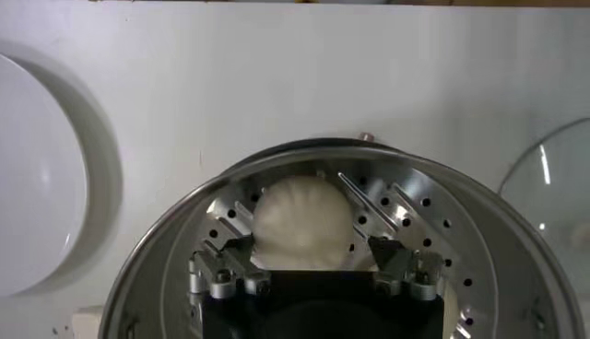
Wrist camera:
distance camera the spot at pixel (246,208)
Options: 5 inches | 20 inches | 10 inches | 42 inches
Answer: 10 inches
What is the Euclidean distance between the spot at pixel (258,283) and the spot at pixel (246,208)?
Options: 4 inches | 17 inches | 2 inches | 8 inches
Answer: 4 inches
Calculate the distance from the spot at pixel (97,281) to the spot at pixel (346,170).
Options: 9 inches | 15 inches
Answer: 15 inches
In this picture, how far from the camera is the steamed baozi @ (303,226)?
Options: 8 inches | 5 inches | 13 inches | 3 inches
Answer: 8 inches
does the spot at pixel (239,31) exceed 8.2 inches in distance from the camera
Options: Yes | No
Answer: Yes
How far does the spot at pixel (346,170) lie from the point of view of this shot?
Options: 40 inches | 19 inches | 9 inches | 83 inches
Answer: 9 inches
